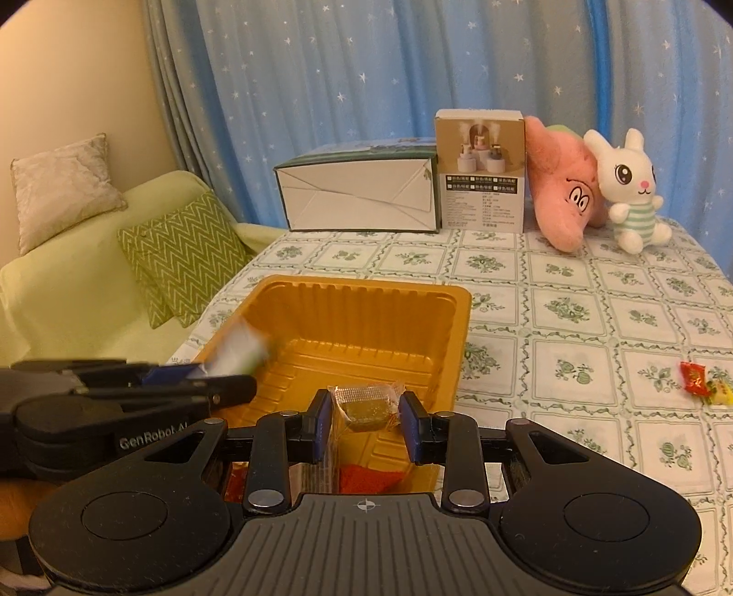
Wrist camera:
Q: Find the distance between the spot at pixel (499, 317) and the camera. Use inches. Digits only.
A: 13.7
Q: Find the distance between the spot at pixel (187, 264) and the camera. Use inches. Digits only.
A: 41.0
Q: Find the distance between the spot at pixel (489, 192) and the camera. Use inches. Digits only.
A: 18.6
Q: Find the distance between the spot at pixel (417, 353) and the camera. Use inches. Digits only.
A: 12.9
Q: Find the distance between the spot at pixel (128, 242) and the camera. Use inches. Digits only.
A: 38.2
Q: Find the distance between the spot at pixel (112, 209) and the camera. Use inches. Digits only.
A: 37.5
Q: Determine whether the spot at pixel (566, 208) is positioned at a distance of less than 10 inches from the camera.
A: No.
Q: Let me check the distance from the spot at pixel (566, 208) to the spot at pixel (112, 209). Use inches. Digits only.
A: 52.8
